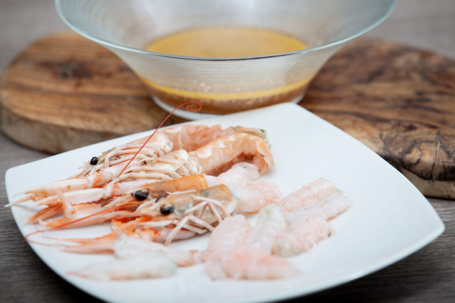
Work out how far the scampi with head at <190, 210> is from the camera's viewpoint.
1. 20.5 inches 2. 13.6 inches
2
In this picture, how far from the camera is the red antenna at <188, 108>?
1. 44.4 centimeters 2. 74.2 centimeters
1
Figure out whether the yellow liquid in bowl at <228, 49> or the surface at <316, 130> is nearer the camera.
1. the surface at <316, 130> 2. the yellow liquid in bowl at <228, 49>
1
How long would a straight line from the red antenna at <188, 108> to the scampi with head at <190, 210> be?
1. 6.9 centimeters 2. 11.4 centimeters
2
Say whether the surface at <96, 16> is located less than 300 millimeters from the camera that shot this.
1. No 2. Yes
1
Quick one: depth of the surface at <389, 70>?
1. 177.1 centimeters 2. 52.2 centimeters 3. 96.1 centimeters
2
